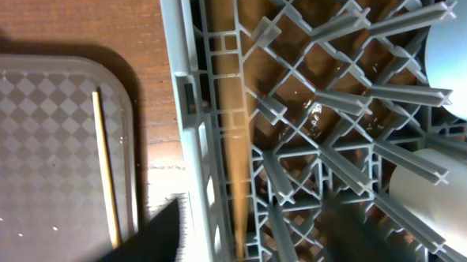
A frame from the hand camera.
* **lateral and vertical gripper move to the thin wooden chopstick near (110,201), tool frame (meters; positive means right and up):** -0.137, -0.107
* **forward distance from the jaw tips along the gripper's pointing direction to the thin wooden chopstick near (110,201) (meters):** 0.121
